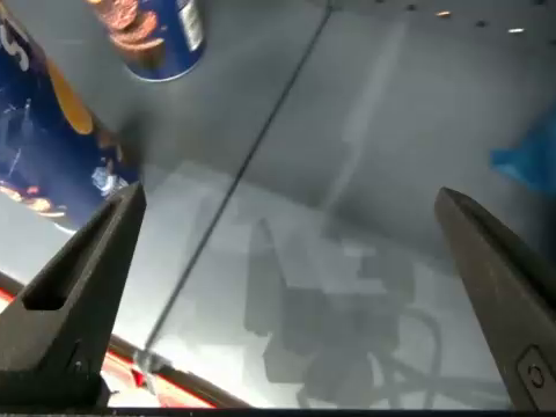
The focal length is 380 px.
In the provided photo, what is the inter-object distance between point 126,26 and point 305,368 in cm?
24.2

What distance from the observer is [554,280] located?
8.3 centimetres

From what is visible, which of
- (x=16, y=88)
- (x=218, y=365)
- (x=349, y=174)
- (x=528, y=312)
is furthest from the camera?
(x=349, y=174)

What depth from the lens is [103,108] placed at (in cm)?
30.1

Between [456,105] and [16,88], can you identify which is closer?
[16,88]

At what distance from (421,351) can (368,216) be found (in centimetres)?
8.6

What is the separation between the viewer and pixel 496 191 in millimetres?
255

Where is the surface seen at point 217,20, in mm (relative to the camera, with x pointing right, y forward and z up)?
(-54, 334, 167)

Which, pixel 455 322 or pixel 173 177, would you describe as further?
pixel 173 177

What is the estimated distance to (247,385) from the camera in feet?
0.697

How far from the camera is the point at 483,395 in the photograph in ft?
0.675

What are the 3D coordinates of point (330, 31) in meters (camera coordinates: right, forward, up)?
(0.044, 0.321, 0.149)

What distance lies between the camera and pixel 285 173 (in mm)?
268

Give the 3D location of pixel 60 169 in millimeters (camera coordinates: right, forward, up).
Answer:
(-117, 202, 21)

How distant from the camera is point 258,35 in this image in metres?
0.324

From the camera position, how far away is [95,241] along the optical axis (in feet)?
0.310

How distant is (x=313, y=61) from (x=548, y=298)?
0.267 metres

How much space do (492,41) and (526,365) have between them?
0.292m

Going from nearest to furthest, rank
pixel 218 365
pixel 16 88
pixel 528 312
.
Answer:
pixel 528 312 → pixel 16 88 → pixel 218 365

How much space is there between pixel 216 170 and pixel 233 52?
0.114 meters

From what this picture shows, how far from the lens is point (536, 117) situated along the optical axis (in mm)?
274

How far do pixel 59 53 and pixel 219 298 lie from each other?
0.269 m
